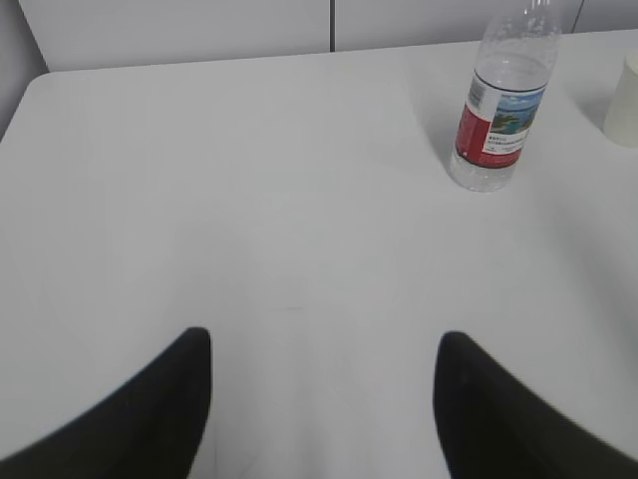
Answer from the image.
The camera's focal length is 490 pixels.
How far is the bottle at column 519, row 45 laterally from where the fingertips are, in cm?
13.5 right
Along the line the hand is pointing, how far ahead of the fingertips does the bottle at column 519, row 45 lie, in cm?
26.8
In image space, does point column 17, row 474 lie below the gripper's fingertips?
yes
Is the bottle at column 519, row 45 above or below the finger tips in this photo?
above
